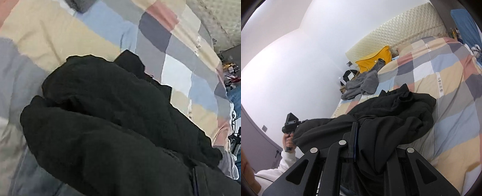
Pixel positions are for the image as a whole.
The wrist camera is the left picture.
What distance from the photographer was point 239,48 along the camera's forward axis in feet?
4.986

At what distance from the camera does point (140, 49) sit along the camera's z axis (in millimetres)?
770

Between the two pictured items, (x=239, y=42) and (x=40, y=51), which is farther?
(x=239, y=42)

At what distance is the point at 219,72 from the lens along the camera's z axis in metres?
1.289

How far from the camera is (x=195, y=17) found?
118.0 centimetres

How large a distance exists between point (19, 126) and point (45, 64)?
15.9cm

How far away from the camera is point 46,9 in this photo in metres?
0.526

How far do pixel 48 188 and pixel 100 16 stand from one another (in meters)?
0.551

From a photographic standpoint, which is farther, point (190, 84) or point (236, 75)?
point (236, 75)

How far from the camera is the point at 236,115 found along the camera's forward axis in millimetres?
1525

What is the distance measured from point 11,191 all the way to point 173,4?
110.2 centimetres

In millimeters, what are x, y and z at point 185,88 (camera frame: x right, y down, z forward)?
(278, -42, 890)

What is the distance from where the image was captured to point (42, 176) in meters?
0.336

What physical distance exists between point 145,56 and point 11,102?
531 mm

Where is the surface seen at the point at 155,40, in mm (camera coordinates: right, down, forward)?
(137, -240, 869)

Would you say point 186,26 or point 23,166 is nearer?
point 23,166

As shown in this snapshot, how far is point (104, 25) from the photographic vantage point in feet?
2.226
